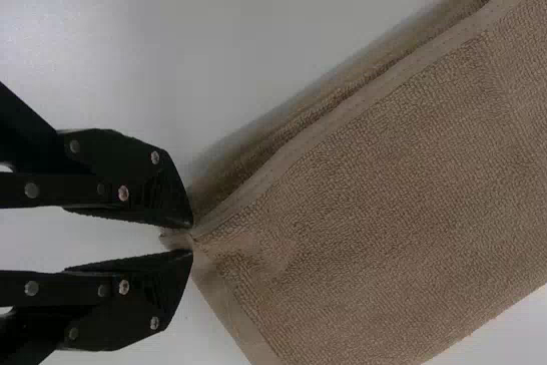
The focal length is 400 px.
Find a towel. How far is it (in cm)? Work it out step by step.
Pixel: (401, 221)
Edge pixels: (359, 52), (519, 299)
Span in the image = sqrt((519 - 359)**2 + (299 - 52)**2) = 294 px
Physical span ~ 17.2 cm
Distance = focal length * physical span / span in the image = 400 * 17.2 / 294 = 23.4 cm
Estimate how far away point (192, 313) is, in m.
0.227
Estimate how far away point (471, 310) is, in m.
0.239
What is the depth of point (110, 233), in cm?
20.7
